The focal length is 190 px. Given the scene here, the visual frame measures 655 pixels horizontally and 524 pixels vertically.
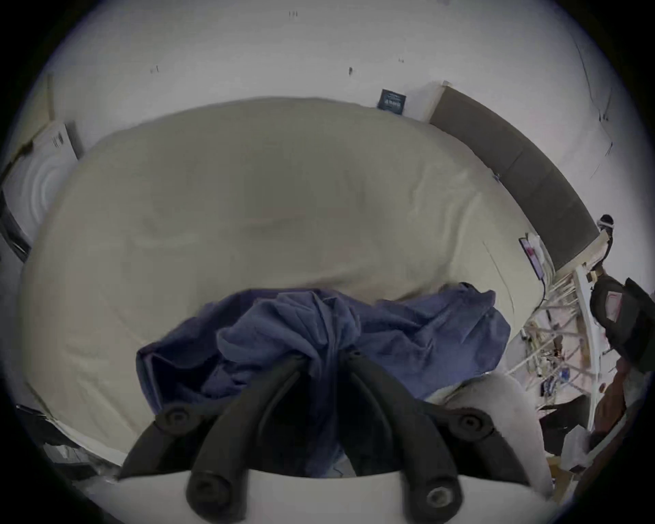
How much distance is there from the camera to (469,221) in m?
0.389

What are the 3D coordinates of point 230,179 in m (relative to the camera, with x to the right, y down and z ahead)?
(-0.170, -0.145, 0.288)

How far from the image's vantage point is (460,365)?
15.0cm

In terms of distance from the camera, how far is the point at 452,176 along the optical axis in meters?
0.488

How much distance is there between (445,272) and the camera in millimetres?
289

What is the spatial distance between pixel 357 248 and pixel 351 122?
54.5 cm

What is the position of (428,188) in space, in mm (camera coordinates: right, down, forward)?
(247, -183, 410)

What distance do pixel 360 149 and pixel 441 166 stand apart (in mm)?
300

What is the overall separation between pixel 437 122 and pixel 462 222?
96.6cm

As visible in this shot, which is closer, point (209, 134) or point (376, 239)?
point (376, 239)

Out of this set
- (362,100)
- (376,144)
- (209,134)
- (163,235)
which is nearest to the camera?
(163,235)

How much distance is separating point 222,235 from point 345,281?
0.571 ft

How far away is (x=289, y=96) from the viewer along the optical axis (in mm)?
708

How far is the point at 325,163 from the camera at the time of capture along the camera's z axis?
14.31 inches

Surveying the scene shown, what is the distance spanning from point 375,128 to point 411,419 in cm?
75.1

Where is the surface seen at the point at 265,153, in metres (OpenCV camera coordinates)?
(-0.129, -0.228, 0.347)

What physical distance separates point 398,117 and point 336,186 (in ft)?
2.844

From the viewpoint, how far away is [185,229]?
22.4cm

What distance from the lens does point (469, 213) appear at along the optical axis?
0.409m

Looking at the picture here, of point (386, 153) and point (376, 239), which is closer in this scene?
point (376, 239)

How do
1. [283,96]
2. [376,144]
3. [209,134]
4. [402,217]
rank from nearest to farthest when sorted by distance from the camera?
[402,217], [209,134], [376,144], [283,96]

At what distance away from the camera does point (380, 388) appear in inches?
2.48
